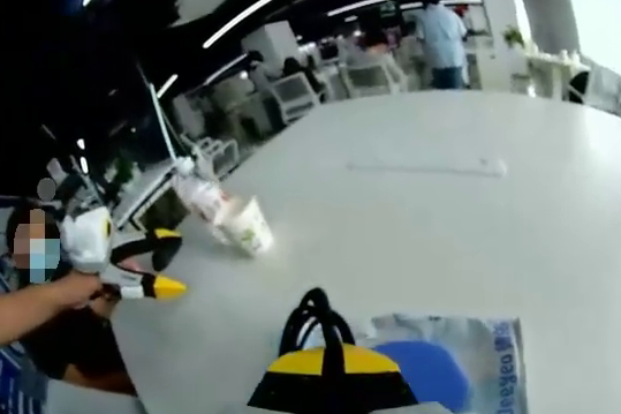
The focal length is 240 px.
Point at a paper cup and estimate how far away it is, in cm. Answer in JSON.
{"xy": [244, 226], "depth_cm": 33.7}
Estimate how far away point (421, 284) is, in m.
0.249
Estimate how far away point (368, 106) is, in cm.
78.1
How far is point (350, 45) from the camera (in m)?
2.571
